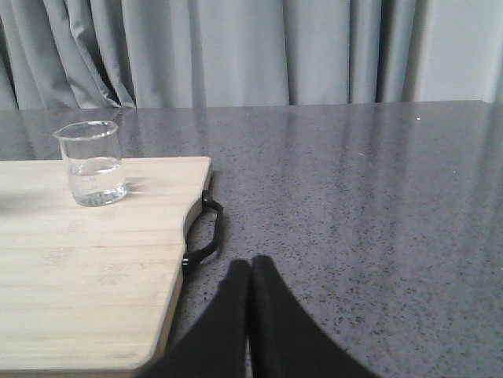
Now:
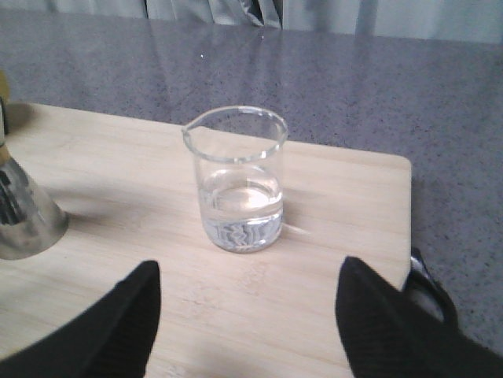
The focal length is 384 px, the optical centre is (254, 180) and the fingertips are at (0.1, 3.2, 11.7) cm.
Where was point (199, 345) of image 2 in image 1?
[73, 239]
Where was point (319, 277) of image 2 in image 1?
[146, 206]
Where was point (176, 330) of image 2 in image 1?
[59, 237]
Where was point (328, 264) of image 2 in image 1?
[153, 202]
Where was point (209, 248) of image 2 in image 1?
[78, 207]
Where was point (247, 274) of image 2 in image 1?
[103, 212]
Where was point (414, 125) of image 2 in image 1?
[223, 148]
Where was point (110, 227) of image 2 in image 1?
[7, 209]
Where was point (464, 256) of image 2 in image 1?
[238, 196]
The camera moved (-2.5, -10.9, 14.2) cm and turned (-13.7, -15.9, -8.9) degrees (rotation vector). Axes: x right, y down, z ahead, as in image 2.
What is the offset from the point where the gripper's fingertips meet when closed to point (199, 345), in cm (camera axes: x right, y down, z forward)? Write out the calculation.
Same point in image 1: (73, 239)
Lens distortion: small
Corrected for the turn = (73, 239) rotated by (13.7, 15.9, 8.9) degrees = (192, 127)
Disparity in y = 127 - 345 = -218 px
Pixels from centre = 127 - 180 = -53 px
Depth = (focal length * move down - pixels from centre * move ahead) / disparity = (384 * (-10.9) - (-53) * 14.2) / (-218) = (-4185.6 - (-752.6)) / (-218) = -3433 / (-218) = 15.7 cm
Right of the camera = (x - centre x) * depth / focal length = (199 - 254) * 15.7 / 384 = -2.2 cm
Down from the camera = (y - centre y) * depth / focal length = (345 - 180) * 15.7 / 384 = 6.7 cm
Offset = (right, down, depth) - fingertips = (-2.2, 6.7, 15.7) - (0.1, 3.2, 11.7) = (-2.3, 3.5, 4.0) cm
Between the fingers? no
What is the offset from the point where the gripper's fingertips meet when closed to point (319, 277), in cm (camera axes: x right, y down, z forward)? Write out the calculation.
Same point in image 1: (146, 206)
Lens distortion: small
Corrected for the turn = (146, 206) rotated by (13.7, 15.9, 8.9) degrees = (259, 105)
Disparity in y = 105 - 277 = -172 px
Pixels from centre = 105 - 180 = -75 px
Depth = (focal length * move down - pixels from centre * move ahead) / disparity = (384 * (-10.9) - (-75) * 14.2) / (-172) = (-4185.6 - (-1065)) / (-172) = -3120.6 / (-172) = 18.1 cm
Right of the camera = (x - centre x) * depth / focal length = (319 - 254) * 18.1 / 384 = 3.1 cm
Down from the camera = (y - centre y) * depth / focal length = (277 - 180) * 18.1 / 384 = 4.6 cm
Offset = (right, down, depth) - fingertips = (3.1, 4.6, 18.1) - (0.1, 3.2, 11.7) = (3.0, 1.4, 6.4) cm
Between the fingers? no
